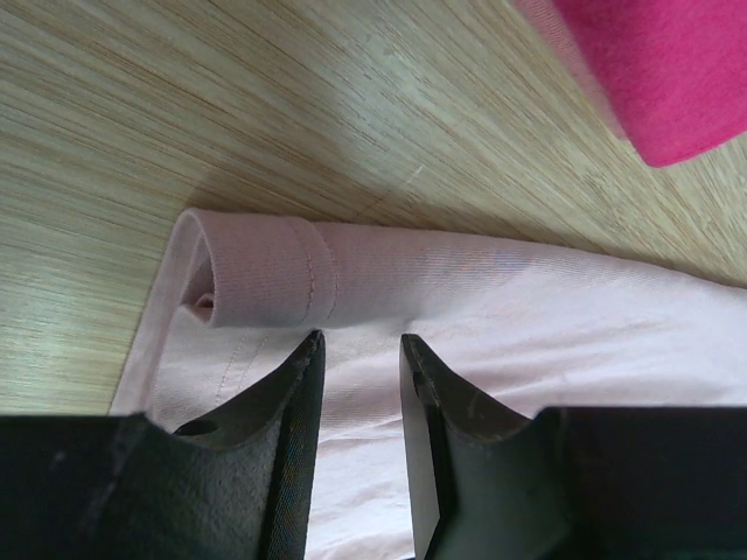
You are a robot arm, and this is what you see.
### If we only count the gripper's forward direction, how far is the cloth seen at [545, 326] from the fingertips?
0.022 meters

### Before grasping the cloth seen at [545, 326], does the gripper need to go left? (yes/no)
no

